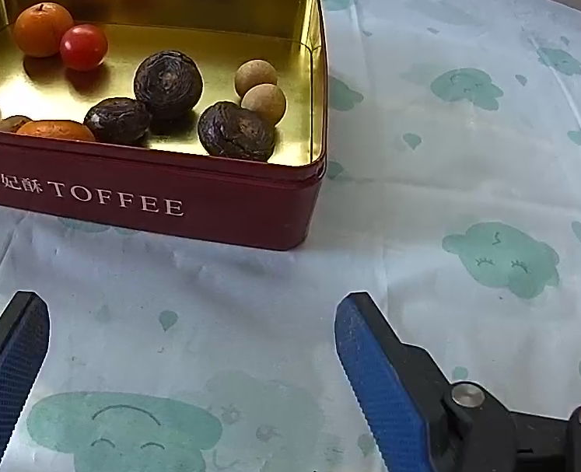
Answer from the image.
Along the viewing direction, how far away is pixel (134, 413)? 162 millimetres
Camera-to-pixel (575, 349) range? 205 millimetres
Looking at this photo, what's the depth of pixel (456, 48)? 350 millimetres
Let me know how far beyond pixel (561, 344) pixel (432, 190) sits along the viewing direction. 45 millimetres
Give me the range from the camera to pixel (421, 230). 234 millimetres
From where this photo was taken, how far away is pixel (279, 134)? 260 millimetres
